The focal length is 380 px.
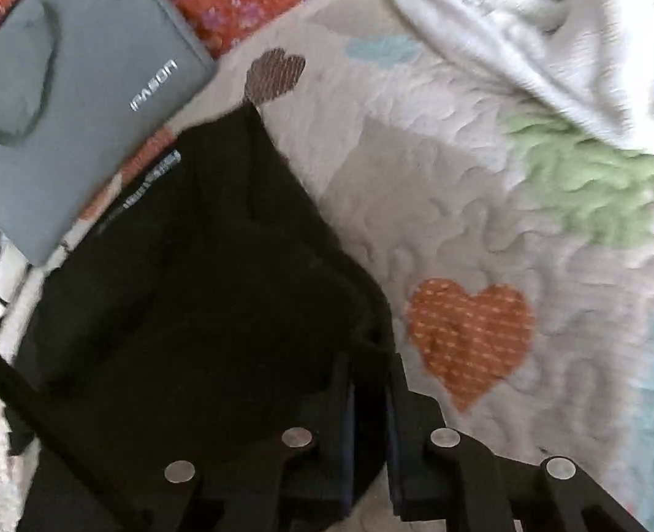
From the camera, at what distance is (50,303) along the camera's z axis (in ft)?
0.982

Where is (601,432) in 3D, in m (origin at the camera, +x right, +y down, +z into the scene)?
(0.099, 0.062, 0.101)

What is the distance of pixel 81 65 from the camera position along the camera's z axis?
0.315 meters

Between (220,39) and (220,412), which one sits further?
(220,39)

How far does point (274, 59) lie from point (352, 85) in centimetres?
10.9

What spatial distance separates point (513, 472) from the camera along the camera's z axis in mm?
65

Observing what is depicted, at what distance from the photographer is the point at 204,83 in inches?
13.67

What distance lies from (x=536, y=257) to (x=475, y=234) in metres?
0.031

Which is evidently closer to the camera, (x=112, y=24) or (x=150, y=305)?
(x=150, y=305)

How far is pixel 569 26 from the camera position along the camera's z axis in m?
0.125

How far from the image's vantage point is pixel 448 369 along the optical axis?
146 mm

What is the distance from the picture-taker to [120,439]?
0.200 m

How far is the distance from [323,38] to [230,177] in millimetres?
154

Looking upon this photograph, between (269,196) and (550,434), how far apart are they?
0.187 m

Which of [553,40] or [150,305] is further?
[150,305]

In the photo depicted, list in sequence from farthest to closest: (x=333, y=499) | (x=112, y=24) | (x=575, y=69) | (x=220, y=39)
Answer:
(x=220, y=39) > (x=112, y=24) > (x=575, y=69) > (x=333, y=499)

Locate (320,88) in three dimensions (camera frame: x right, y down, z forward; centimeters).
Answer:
(-0.7, -12.8, 25.1)

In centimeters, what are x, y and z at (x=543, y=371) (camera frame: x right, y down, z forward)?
(8.3, 4.1, 12.4)

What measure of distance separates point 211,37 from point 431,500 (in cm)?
51.5

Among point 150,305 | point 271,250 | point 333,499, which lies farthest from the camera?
point 150,305

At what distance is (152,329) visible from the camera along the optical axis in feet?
0.719

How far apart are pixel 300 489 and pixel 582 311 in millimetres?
124

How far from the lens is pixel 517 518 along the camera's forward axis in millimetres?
59
